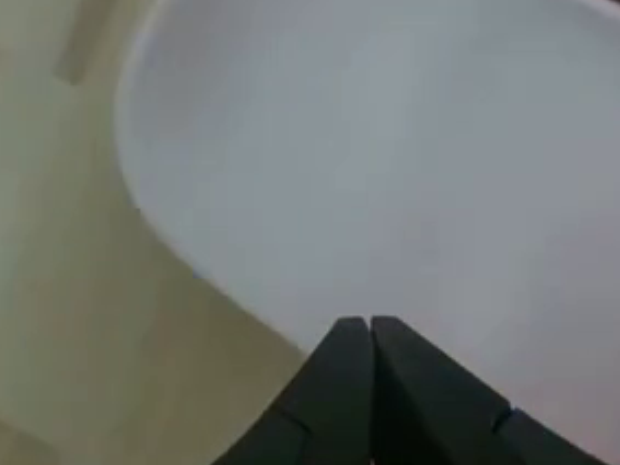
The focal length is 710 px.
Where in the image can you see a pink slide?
(518, 152)

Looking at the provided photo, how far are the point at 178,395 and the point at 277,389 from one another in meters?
0.03

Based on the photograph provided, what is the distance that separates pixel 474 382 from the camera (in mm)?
82

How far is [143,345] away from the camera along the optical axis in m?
0.20

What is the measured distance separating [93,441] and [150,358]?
3.1cm

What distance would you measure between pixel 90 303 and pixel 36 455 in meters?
0.05

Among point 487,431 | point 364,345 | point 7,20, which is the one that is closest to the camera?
point 487,431

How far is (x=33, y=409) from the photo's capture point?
0.21 metres

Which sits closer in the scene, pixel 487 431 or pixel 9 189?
pixel 487 431

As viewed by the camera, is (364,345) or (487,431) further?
(364,345)

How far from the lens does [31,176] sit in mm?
204

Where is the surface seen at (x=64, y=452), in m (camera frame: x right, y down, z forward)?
(-0.072, 0.065, 0.208)

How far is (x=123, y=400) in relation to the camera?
20.5cm

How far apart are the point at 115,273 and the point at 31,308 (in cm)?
2.8

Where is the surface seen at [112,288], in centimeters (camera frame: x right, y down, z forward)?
(-5.7, 1.6, 20.4)

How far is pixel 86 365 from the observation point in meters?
0.21

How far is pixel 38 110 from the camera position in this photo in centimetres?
20.3

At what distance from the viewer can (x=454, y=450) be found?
6.6 cm
